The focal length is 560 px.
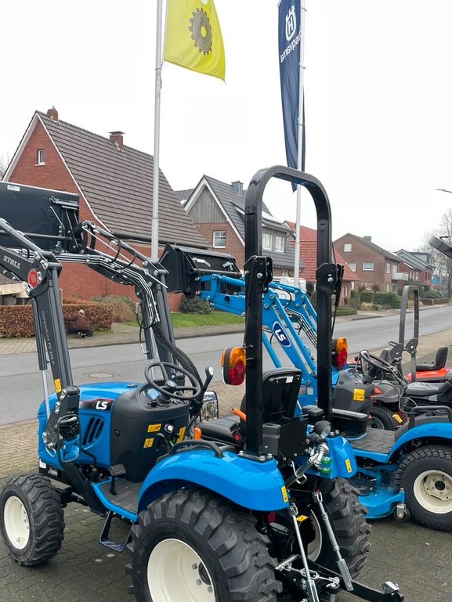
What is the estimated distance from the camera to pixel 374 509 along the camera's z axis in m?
4.62

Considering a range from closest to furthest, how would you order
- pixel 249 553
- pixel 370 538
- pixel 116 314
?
pixel 249 553, pixel 370 538, pixel 116 314

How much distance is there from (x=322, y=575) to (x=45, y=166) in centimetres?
2576

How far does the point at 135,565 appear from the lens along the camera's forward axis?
9.27 ft

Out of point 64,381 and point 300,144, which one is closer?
point 64,381

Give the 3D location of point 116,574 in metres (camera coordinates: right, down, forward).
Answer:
(-0.72, 1.80, 3.56)

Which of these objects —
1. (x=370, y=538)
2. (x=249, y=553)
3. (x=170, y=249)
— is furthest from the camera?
(x=170, y=249)

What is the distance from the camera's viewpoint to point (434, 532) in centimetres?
449

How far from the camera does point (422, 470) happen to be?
181 inches

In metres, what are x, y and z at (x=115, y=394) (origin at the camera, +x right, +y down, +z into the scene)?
(-0.75, 0.64, 3.74)

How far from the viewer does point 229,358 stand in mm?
2611

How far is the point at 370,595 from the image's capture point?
2.71 m

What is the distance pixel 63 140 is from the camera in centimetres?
2603

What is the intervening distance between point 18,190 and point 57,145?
22938 mm

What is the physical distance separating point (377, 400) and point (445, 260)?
64.9m

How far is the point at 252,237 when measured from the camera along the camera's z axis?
2.70 meters

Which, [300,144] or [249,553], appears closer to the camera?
[249,553]

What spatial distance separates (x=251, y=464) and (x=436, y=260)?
3274 inches

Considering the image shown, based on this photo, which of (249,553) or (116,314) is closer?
(249,553)

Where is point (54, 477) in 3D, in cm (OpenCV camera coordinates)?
(-124, 128, 393)

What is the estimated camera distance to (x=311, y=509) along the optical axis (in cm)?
319

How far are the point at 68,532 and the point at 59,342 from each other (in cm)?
167

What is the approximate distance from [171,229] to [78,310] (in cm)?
1008
